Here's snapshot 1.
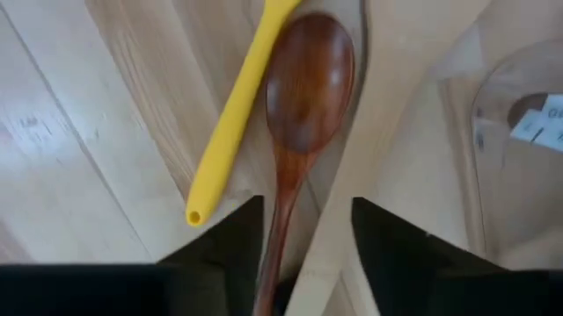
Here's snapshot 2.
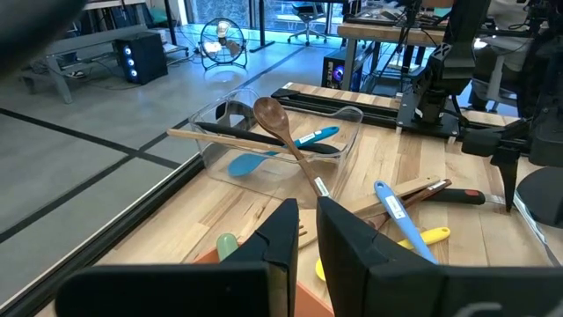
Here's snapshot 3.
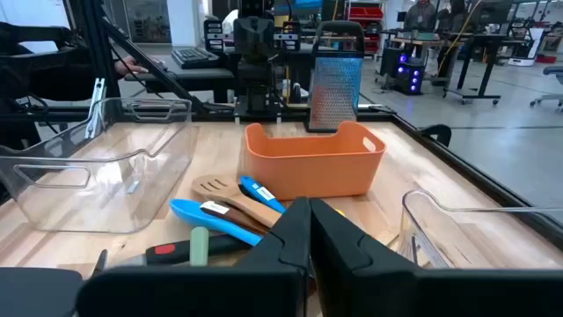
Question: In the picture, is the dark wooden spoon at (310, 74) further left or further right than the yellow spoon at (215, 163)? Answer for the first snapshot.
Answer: right

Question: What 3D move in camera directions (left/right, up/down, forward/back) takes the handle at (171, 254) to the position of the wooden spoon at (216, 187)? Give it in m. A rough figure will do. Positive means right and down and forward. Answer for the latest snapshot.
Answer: (0.02, -0.05, 0.13)

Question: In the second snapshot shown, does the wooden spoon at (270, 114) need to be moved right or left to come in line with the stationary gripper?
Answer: right

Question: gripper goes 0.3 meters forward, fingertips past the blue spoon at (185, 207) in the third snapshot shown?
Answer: yes

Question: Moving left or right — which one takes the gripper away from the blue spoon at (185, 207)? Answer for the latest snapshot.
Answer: right

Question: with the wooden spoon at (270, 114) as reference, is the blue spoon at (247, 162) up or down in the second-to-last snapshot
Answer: down

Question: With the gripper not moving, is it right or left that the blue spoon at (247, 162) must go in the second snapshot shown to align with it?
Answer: right

